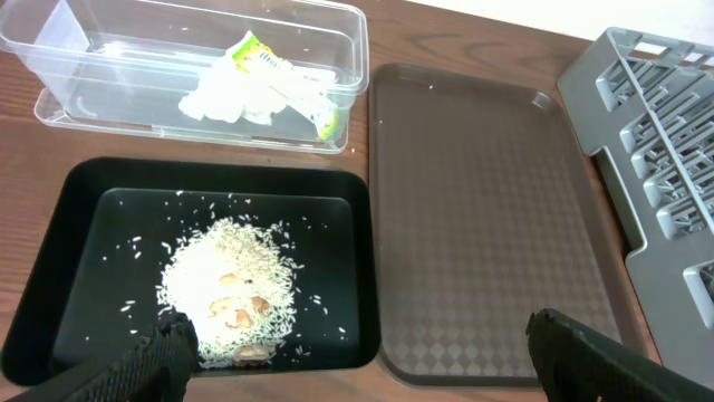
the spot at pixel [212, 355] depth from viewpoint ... 0.30m
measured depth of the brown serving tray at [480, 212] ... 0.43m
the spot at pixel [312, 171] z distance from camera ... 0.37m
